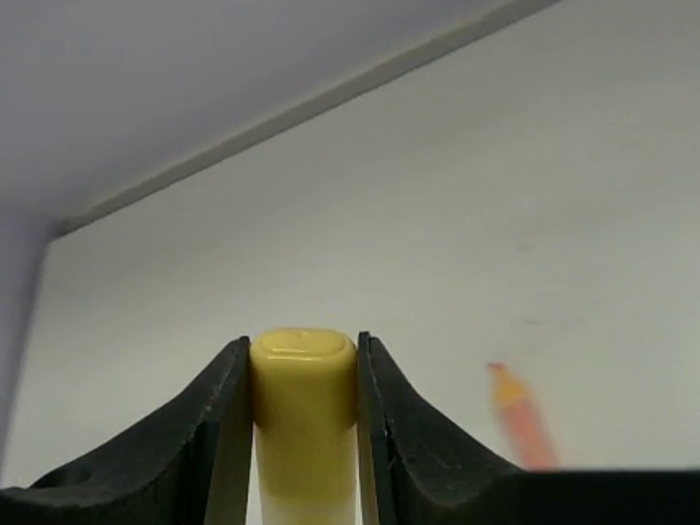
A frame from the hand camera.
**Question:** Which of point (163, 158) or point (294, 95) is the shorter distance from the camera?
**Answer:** Between point (163, 158) and point (294, 95), the lens is nearest to point (294, 95).

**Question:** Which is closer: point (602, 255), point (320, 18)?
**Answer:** Comparing point (602, 255) and point (320, 18), the smaller distance from the camera belongs to point (602, 255).

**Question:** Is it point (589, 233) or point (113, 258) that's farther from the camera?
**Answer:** Seen from the camera, of point (589, 233) and point (113, 258) the further one is point (113, 258).

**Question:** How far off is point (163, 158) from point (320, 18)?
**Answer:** Point (320, 18) and point (163, 158) are 11.3 inches apart.

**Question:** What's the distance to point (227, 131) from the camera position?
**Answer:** From the viewpoint of this photo, point (227, 131) is 27.5 inches away.

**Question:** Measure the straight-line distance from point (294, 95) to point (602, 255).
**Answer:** Taking depth into account, point (294, 95) and point (602, 255) are 14.3 inches apart.

